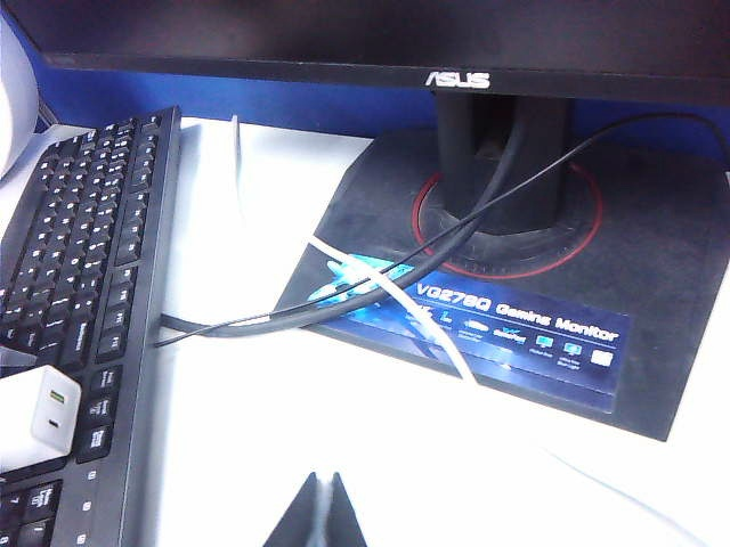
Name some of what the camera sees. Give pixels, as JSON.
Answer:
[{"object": "Type-C charging cable", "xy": [410, 304]}]

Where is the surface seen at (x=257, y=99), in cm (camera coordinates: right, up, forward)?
(-10.5, 15.9, 48.0)

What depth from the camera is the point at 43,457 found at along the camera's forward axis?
0.878 ft

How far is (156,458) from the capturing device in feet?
0.974

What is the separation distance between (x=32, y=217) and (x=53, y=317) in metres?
0.134

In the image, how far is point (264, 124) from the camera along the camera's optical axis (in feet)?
1.649

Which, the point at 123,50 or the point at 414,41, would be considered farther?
the point at 123,50

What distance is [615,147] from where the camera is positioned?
358 millimetres

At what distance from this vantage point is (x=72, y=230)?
40.7 cm

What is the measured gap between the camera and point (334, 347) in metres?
0.319

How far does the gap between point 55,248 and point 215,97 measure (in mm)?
204

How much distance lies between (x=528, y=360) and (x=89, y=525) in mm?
236

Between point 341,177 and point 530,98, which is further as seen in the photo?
point 341,177

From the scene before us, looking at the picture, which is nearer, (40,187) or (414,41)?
(414,41)

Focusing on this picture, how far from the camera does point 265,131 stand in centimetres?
49.7

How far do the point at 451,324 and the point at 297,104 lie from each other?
26.6 centimetres

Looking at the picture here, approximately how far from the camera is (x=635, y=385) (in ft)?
0.842

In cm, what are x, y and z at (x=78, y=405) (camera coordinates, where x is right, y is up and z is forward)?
(-16.8, -7.7, 29.9)
